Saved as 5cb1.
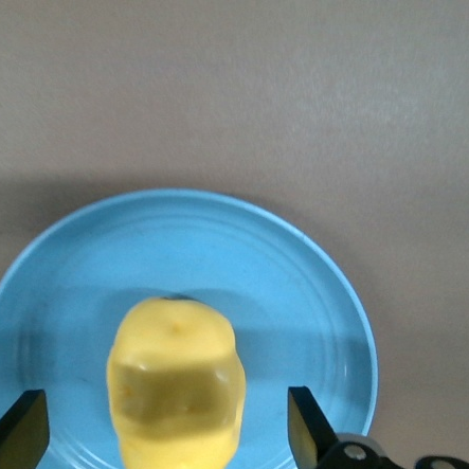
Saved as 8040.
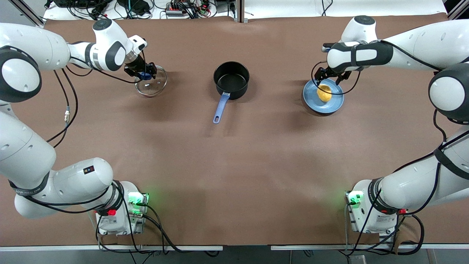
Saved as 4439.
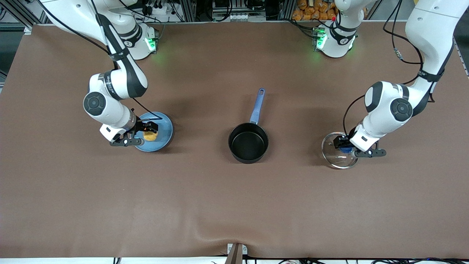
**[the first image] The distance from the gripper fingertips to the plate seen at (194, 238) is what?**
The gap is 7.8 cm.

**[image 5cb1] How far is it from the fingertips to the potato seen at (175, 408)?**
It's 0.9 cm.

